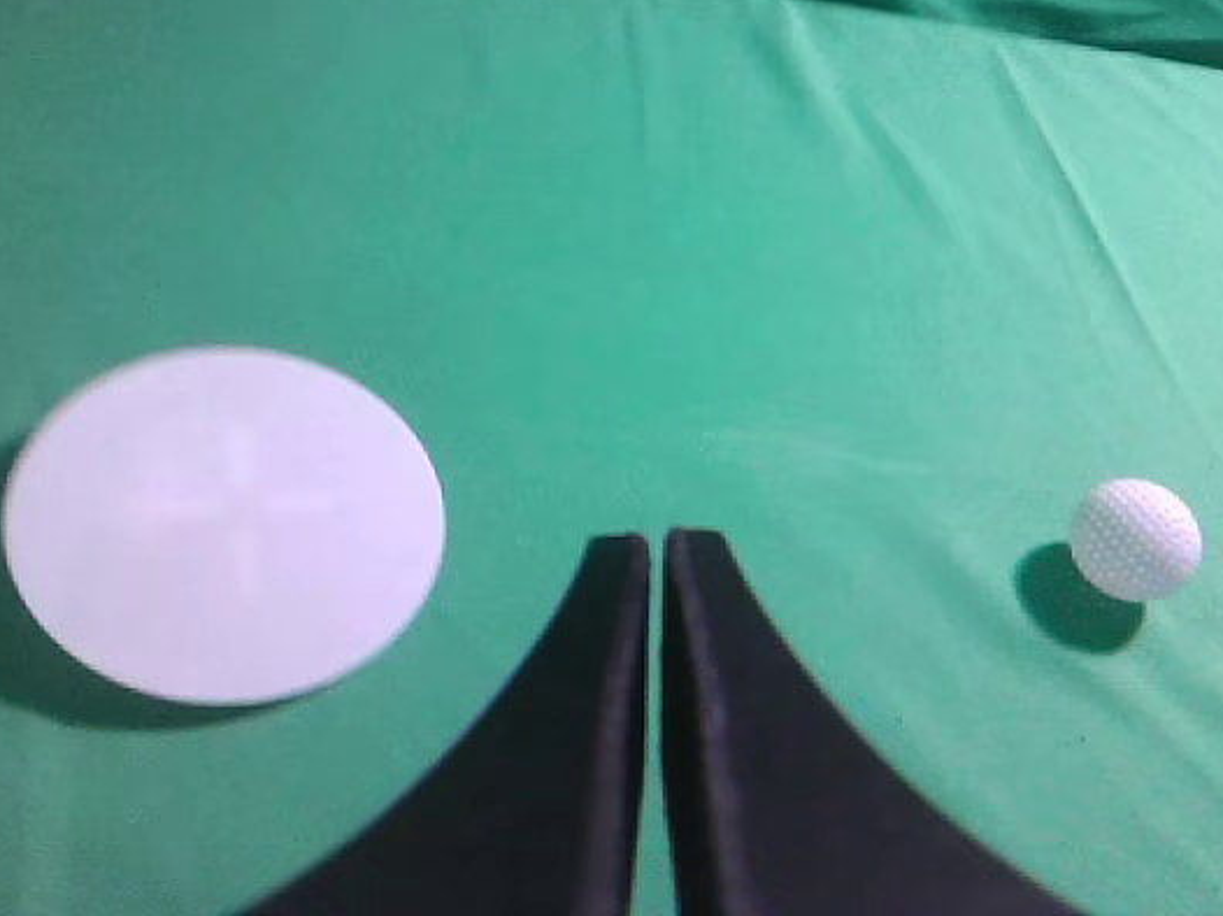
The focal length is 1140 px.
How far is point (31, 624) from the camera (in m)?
0.304
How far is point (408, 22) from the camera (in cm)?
56.8
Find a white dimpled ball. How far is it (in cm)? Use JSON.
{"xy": [1138, 538], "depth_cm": 36.8}
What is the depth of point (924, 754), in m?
0.333
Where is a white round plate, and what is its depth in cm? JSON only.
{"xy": [222, 514], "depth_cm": 33.2}
